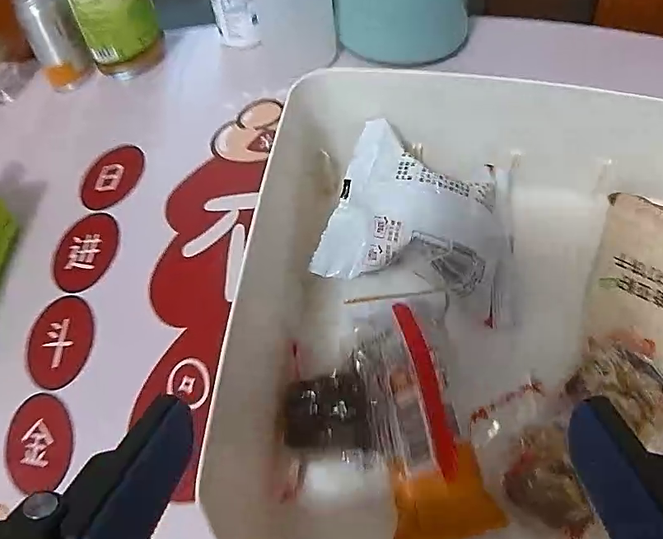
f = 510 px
Which one is deeper in the image, the spot at (555,517) or the spot at (305,334)? Answer: the spot at (305,334)
how much farther is the spot at (212,49) compared to the spot at (542,462)
Report lengths in centimetres. Answer: 23.1cm
Tell me how far into the scene the spot at (529,358) sits, measured from the camera. Report lengths in centimetres. Answer: 25.1cm
So how far away from us is the spot at (374,478) in this picture in centimetres? Answer: 22.9cm
depth from camera for the spot at (406,384)
Report lengths in centimetres. Answer: 22.3cm
